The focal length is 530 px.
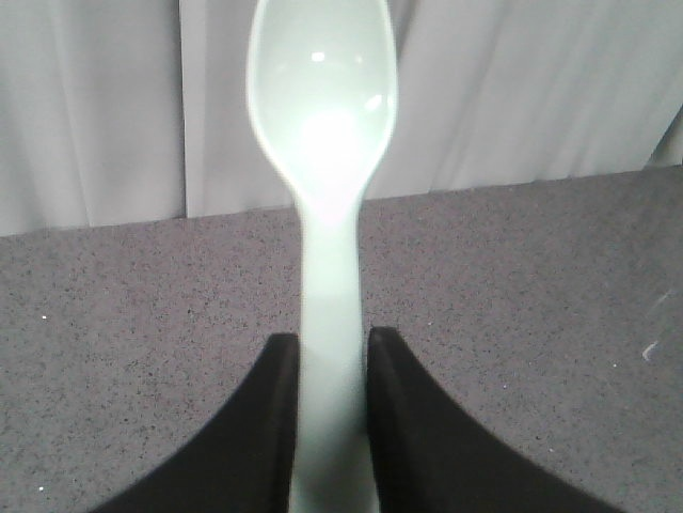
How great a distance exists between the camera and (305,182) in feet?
0.42

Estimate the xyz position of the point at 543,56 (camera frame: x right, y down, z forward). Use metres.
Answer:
(0.252, -0.209, 0.622)

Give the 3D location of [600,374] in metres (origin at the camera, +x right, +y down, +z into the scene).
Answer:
(0.285, 0.148, 0.556)

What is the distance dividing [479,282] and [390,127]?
0.52m

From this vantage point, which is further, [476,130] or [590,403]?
[476,130]

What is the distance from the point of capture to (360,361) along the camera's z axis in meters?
0.10

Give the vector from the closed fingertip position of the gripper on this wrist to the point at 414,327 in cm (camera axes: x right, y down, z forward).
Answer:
(9.2, 7.1, 44.7)

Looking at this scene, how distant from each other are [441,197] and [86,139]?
44.5 cm

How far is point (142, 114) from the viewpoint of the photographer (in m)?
0.53

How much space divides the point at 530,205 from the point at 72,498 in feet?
2.07

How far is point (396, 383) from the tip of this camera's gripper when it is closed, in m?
0.03

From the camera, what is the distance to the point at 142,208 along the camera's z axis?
61.3 cm

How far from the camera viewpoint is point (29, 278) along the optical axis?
1.782 ft

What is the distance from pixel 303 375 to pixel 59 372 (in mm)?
459

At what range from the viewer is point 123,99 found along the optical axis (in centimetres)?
51.4

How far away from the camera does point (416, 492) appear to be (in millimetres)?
64

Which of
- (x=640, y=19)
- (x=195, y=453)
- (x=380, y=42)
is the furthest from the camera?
(x=640, y=19)

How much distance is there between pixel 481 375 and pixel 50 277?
455mm

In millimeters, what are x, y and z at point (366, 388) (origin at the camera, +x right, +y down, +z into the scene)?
(6, 26, 90)

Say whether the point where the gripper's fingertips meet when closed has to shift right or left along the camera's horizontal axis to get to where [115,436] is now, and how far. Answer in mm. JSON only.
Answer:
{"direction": "left", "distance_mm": 181}

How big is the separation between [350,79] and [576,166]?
74.8 centimetres

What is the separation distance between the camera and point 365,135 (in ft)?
0.44

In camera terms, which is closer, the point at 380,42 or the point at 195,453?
the point at 195,453

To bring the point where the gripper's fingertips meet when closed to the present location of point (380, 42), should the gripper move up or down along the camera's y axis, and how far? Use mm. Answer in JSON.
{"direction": "up", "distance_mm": 81}

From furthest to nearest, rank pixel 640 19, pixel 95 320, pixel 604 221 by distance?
1. pixel 604 221
2. pixel 640 19
3. pixel 95 320

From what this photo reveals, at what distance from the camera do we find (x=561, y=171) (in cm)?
78.6

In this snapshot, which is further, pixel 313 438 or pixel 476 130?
pixel 476 130
